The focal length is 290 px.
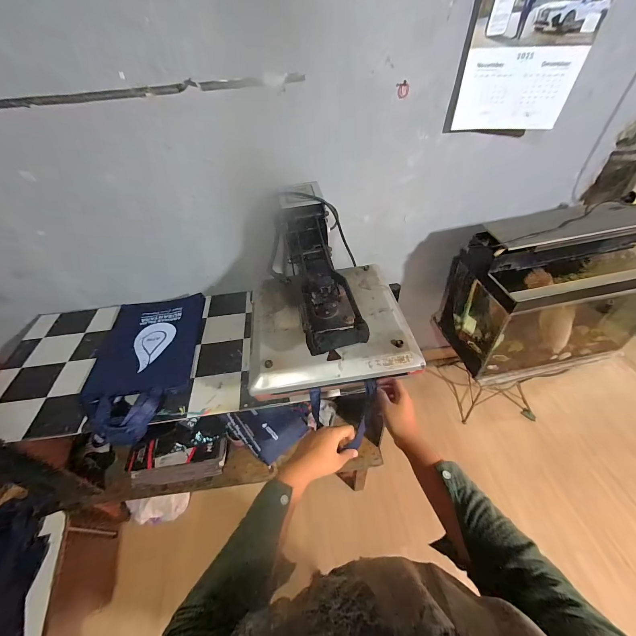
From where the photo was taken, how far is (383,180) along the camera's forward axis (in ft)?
3.391

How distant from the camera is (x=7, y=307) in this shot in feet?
3.973

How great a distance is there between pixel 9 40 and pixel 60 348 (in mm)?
836

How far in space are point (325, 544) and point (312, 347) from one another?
1.137 m

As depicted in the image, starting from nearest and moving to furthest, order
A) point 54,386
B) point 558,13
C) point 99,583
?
point 558,13 < point 54,386 < point 99,583

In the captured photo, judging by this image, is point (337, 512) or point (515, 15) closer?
point (515, 15)

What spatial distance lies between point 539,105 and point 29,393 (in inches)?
68.28

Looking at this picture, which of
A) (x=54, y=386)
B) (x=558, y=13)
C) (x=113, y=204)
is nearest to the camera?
(x=558, y=13)

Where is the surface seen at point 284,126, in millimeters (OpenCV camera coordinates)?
(-108, -617, 927)

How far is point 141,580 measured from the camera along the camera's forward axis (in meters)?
1.219

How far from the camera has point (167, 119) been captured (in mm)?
882

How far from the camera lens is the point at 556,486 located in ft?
4.326

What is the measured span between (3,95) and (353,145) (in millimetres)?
983

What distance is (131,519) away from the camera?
128.1 centimetres

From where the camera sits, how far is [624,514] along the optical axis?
4.160ft

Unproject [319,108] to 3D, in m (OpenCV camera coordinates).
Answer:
(0.004, -0.651, 0.893)

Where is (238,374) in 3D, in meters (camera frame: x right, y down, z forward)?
(-0.237, 0.167, 0.857)

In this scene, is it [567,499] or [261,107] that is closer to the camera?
[261,107]

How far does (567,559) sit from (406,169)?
1.684m

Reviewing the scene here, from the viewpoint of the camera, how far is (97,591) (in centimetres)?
112.7

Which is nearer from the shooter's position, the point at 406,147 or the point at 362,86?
the point at 362,86

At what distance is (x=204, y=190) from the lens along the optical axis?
104.2 cm

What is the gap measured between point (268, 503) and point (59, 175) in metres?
1.180
